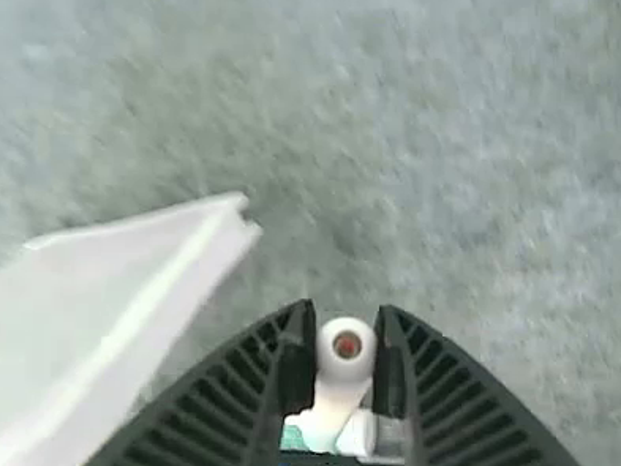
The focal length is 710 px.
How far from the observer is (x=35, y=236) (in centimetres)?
42.4

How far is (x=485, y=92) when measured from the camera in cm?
32.4

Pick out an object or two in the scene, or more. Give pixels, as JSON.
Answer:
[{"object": "pouch", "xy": [48, 319]}]

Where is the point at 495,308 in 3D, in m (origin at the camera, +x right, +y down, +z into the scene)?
(0.081, 0.034, 0.309)

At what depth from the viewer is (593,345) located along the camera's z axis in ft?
0.954

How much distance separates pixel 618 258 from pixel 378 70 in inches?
5.69

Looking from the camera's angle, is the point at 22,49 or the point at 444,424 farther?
the point at 22,49

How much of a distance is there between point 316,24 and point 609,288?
0.638ft

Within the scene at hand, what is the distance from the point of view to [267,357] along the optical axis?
11.8 cm

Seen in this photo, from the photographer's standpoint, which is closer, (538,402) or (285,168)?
(538,402)

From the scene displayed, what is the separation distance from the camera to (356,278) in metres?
0.334

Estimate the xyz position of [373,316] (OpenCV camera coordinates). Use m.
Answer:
(0.029, 0.039, 0.328)

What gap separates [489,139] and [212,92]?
0.500ft

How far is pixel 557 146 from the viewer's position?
0.308m

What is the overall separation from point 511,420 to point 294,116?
276 mm

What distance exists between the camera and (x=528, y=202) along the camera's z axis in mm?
309

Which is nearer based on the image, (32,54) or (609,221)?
(609,221)

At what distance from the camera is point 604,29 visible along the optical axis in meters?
0.315
